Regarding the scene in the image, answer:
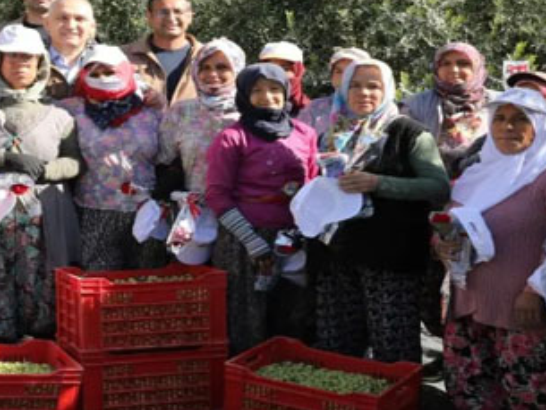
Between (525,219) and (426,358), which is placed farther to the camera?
(426,358)

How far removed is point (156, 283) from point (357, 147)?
1.06 metres

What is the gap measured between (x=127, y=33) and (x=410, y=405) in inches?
319

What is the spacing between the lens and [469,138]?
5.49 meters

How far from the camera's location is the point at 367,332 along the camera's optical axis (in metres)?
5.37

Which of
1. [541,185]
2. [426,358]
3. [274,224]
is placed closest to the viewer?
[541,185]

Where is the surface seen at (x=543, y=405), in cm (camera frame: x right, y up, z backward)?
(99, -75, -445)

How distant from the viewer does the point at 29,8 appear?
23.0 feet

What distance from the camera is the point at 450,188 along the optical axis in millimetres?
4880

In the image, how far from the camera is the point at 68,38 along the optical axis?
6.13 m

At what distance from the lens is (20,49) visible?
5288 mm

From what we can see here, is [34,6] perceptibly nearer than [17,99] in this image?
No

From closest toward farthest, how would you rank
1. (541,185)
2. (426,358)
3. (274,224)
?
(541,185)
(274,224)
(426,358)

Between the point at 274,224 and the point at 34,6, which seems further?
the point at 34,6

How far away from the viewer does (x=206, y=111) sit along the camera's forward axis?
214 inches

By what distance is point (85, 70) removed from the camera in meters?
5.51

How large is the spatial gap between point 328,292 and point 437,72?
1.21 m

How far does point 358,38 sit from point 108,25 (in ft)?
14.6

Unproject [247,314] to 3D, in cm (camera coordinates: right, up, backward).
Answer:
(-12, -52, -548)

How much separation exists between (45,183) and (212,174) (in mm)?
866

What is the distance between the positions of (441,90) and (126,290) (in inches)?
73.5

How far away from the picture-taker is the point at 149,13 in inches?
266

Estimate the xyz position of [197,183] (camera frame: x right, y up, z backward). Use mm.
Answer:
(-355, 101, -5421)
